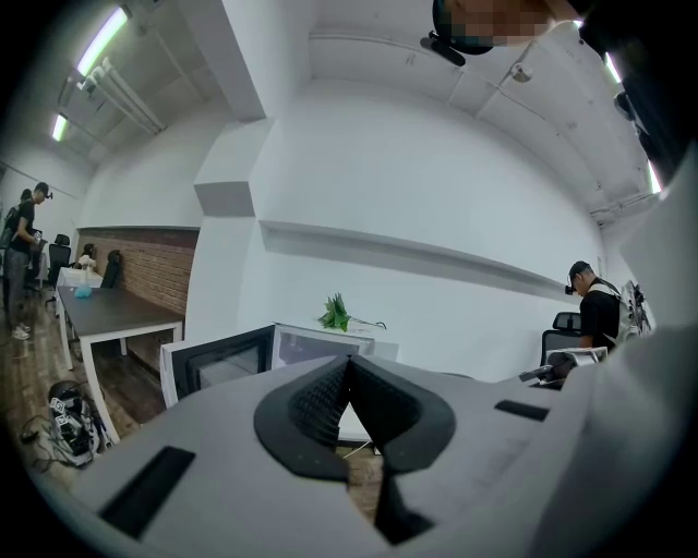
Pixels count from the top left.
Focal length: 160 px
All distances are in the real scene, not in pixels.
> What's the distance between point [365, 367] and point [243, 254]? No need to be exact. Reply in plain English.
Close to 36 inches.
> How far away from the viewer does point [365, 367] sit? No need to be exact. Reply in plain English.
Estimated at 4 inches.
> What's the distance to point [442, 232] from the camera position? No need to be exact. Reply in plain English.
It's 34 inches away.
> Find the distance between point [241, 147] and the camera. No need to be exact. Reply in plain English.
Approximately 27 inches.
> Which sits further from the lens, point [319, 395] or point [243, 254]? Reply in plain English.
Point [243, 254], I'd say.
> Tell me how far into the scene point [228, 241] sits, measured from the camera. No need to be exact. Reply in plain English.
It's roughly 31 inches from the lens.
